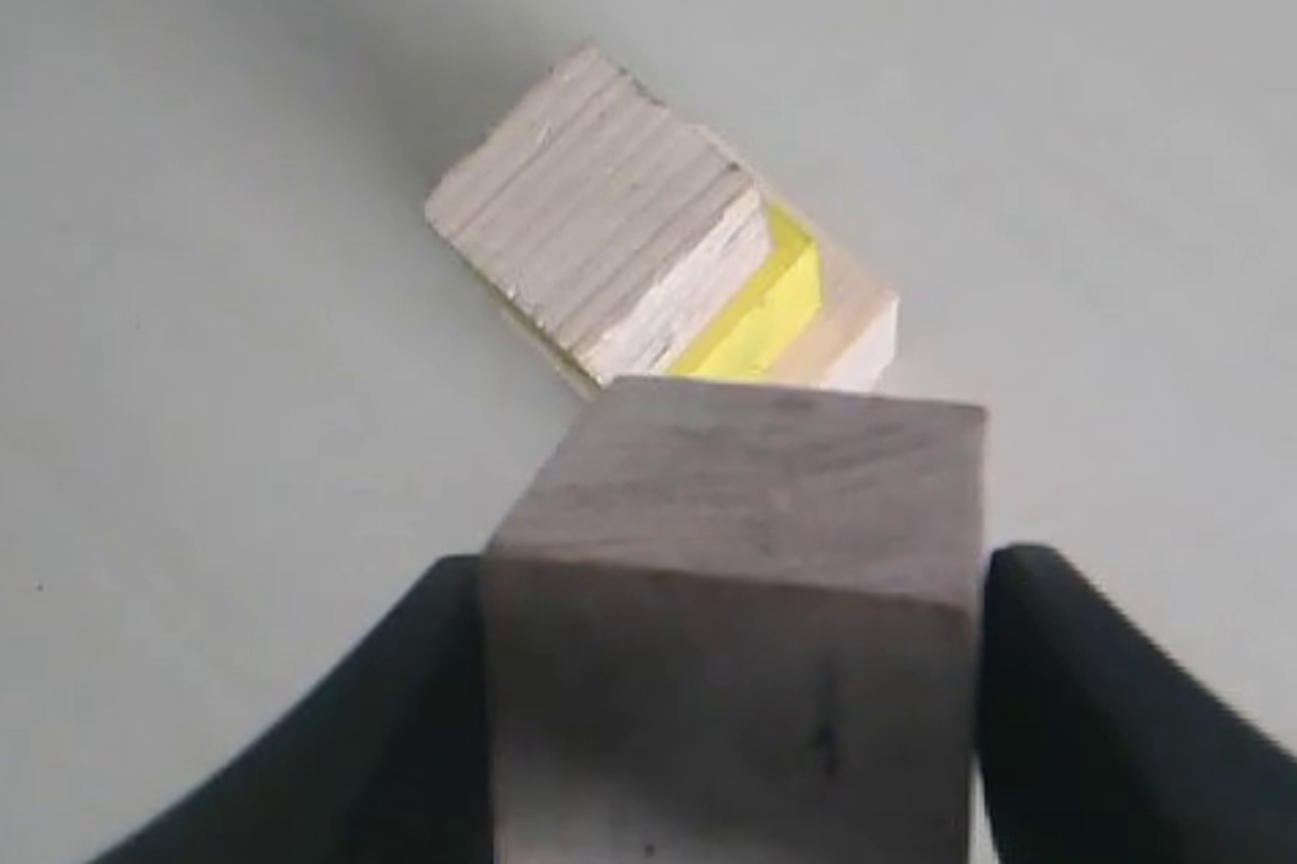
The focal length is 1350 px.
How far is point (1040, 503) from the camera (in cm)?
42.7
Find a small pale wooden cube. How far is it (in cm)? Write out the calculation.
Position in the image: (728, 582)
Edge pixels: (492, 679), (972, 689)
Size in pixels = √((972 - 492)² + (689 - 679)²) = 480 px
Physical size ≈ 3.6 cm
Distance from the camera = focal length × physical size / size in pixels = 1350 × 3.6 / 480 = 10.1 cm
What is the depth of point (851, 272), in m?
0.373
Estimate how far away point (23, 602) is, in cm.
45.8
